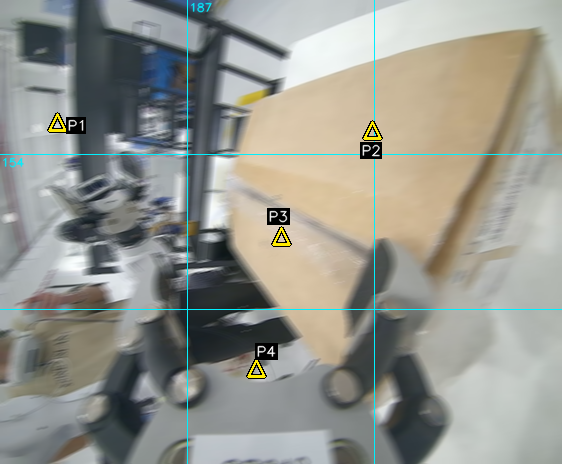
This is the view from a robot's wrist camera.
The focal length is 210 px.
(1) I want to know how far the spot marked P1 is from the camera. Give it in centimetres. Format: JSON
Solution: {"estimate_cm": 348}
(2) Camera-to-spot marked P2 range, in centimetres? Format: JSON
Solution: {"estimate_cm": 14}
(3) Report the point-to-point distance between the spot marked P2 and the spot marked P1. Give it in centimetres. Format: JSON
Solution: {"estimate_cm": 554}
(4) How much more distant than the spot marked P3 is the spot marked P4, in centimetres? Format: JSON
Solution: {"estimate_cm": 98}
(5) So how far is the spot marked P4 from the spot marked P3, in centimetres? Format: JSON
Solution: {"estimate_cm": 126}
